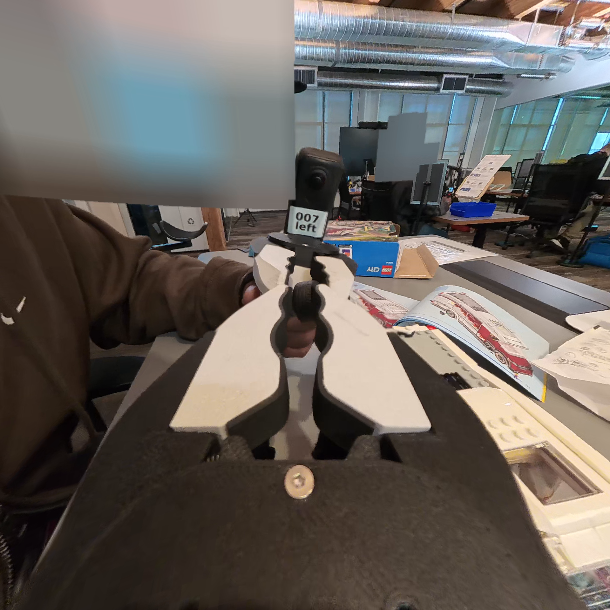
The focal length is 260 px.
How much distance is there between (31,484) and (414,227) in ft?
7.912

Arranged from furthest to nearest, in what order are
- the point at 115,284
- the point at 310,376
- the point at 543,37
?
the point at 543,37
the point at 115,284
the point at 310,376

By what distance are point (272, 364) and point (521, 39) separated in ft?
22.559

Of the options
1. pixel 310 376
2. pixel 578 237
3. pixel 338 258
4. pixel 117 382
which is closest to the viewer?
pixel 338 258

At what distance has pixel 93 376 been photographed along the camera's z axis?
0.418m

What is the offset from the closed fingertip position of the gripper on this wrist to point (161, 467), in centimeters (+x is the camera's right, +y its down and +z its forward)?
(-3.0, 4.4, -8.9)

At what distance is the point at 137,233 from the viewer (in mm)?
4001

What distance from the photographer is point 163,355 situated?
1.059 feet

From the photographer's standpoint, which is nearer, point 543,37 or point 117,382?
point 117,382

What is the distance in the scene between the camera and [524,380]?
26.1 centimetres

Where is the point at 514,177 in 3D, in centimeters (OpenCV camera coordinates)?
(395.0, -240.2, 483.2)

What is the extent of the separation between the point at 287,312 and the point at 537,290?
0.550 meters

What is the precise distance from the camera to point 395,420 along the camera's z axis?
2.56 inches

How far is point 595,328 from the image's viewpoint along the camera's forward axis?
0.343 m

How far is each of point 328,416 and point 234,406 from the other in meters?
0.026

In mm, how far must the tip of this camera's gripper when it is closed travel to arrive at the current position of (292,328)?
99

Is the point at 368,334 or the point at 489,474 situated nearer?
the point at 489,474

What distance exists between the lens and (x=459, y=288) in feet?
1.219

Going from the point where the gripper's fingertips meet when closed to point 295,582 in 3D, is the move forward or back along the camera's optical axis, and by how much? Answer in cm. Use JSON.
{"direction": "back", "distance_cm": 10.6}

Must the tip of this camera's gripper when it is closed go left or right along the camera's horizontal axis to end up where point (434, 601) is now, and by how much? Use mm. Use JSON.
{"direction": "right", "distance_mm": 20}

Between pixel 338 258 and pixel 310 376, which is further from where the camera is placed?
pixel 310 376

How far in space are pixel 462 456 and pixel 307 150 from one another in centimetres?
24.7

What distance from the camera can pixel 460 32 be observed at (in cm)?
396.1

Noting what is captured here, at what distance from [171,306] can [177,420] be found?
30.7cm

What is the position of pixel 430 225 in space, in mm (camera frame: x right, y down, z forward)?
(1213, -771, 2470)

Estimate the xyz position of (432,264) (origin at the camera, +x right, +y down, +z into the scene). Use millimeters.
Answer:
(273, -87, 548)

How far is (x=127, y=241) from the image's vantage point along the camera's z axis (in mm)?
340
